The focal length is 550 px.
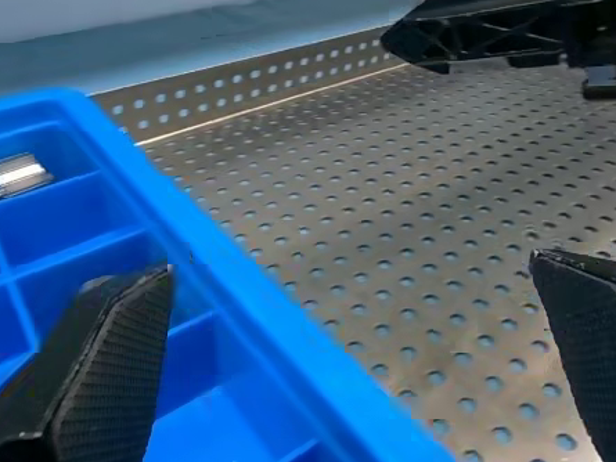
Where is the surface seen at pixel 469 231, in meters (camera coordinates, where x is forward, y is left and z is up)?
(0.343, -0.101, 0.000)

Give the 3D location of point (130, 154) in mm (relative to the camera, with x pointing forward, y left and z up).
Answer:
(250, 82, 36)

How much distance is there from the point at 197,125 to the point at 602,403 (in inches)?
15.94

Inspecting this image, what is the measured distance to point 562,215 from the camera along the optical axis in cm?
36.1

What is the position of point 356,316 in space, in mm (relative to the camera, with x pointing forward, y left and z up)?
(288, -25, -44)

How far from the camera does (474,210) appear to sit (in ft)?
1.184

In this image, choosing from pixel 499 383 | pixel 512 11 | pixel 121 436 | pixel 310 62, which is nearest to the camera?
pixel 121 436

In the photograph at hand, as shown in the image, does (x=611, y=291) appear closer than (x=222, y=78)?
Yes

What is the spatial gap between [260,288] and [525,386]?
0.140 m

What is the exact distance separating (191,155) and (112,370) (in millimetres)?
354

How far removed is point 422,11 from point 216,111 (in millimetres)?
272

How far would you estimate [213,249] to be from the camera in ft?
0.649

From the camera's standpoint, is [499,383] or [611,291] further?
[499,383]

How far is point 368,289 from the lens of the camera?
30.5 centimetres

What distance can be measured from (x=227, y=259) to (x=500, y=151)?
29.5 centimetres

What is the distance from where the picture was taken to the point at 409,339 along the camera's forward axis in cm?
27.3

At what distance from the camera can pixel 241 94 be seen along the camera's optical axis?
17.91 inches

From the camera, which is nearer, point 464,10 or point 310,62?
point 464,10

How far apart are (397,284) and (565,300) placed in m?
0.214

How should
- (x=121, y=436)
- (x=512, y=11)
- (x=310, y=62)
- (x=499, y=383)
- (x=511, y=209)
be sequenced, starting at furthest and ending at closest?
1. (x=310, y=62)
2. (x=511, y=209)
3. (x=499, y=383)
4. (x=512, y=11)
5. (x=121, y=436)

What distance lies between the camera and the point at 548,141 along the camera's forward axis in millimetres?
428

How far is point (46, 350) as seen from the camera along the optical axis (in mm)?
71

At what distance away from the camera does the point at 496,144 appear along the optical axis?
42.9 centimetres
